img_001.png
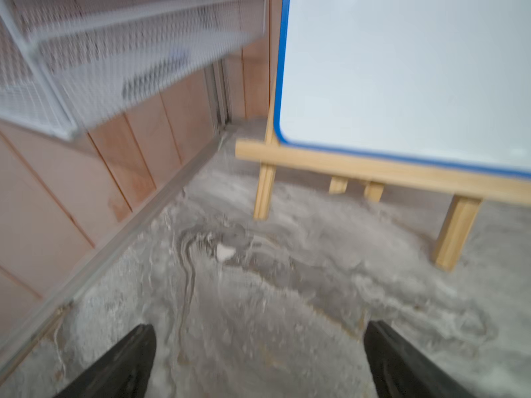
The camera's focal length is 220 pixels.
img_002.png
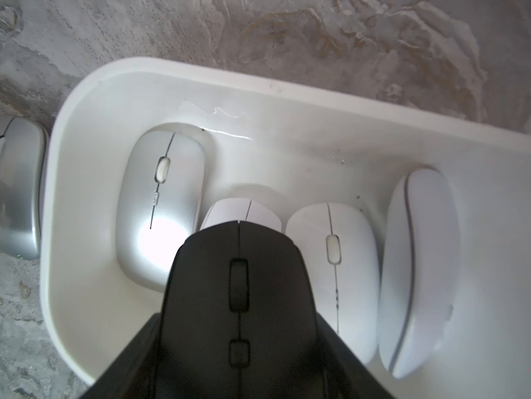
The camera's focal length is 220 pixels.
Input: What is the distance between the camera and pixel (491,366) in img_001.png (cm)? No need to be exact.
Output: 15
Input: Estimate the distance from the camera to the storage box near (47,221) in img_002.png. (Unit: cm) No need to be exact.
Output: 10
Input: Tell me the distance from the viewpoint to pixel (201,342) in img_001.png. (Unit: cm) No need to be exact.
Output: 17
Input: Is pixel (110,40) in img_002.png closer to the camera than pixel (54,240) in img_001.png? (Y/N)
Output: Y.
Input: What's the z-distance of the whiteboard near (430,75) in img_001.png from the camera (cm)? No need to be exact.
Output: 16
